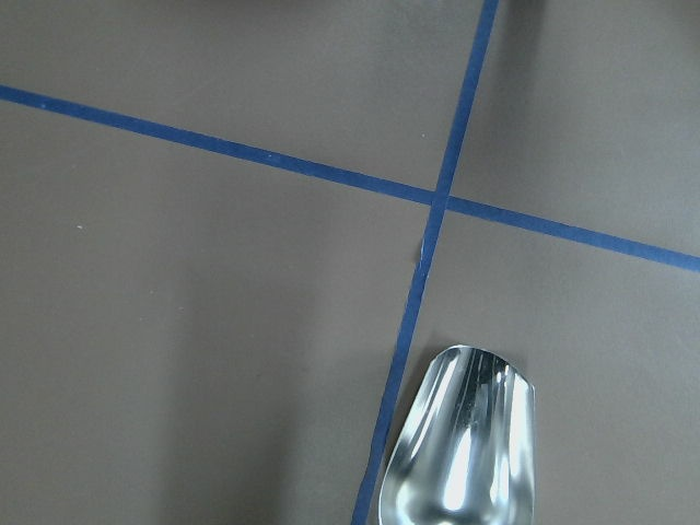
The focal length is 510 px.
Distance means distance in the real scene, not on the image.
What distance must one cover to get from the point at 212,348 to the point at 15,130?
207mm

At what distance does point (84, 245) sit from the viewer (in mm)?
356

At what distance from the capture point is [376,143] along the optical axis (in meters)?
0.354

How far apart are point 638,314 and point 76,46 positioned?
1.436ft

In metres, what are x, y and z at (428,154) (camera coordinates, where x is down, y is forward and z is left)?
(-0.074, 0.354, -0.054)

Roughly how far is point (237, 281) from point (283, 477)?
142 millimetres

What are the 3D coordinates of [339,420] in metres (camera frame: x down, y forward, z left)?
(0.112, 0.356, 0.008)

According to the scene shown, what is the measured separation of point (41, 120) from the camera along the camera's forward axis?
356mm

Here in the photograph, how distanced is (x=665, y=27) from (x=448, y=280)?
0.233 m

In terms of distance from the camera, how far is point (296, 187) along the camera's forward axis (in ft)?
1.164

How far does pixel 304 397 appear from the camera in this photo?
35.6cm

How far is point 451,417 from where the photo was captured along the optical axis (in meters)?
0.340

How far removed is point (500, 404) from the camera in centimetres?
34.1

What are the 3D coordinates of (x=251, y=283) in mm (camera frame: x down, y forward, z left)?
(16, 355, 71)

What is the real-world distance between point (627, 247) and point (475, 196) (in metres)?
0.112

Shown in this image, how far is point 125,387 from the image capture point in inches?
14.03

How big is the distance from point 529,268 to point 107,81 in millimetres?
324

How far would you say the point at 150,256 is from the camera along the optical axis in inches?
14.00
